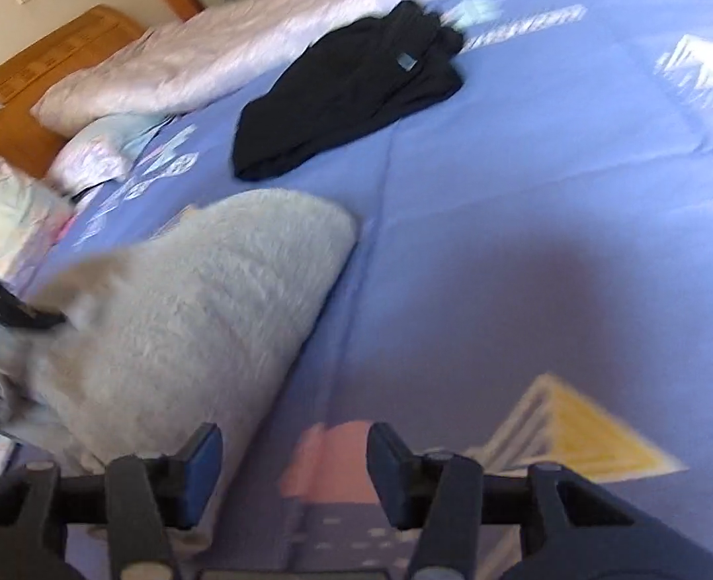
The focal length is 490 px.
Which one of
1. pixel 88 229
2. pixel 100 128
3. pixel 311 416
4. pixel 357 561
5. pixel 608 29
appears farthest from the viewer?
pixel 100 128

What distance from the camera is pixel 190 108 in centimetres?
98.4

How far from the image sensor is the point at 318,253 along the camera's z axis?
0.917 ft

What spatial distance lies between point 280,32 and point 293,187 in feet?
1.866

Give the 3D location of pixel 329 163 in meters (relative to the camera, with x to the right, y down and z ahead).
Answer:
(-0.023, -0.117, 0.451)

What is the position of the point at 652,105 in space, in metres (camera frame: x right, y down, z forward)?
(0.213, -0.131, 0.288)

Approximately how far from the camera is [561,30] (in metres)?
0.442

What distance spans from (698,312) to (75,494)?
221mm

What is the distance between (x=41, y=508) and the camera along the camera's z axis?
0.204 ft

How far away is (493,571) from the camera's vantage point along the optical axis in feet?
0.415

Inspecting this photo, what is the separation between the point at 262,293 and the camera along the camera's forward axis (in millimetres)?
247

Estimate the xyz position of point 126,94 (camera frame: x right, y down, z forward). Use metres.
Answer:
(-0.528, -0.475, 1.021)

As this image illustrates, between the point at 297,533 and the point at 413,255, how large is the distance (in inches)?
6.67

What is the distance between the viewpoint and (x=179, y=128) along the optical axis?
2.988ft

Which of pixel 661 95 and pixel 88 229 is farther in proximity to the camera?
pixel 88 229

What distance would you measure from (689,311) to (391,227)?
201 millimetres

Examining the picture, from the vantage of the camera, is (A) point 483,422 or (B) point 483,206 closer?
(A) point 483,422

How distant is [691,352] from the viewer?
0.162 metres

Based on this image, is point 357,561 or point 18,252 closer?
point 357,561

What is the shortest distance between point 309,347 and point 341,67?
349 mm

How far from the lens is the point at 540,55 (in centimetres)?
42.0

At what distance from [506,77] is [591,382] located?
335mm

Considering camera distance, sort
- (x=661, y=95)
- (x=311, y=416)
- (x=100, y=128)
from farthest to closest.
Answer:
(x=100, y=128) → (x=661, y=95) → (x=311, y=416)
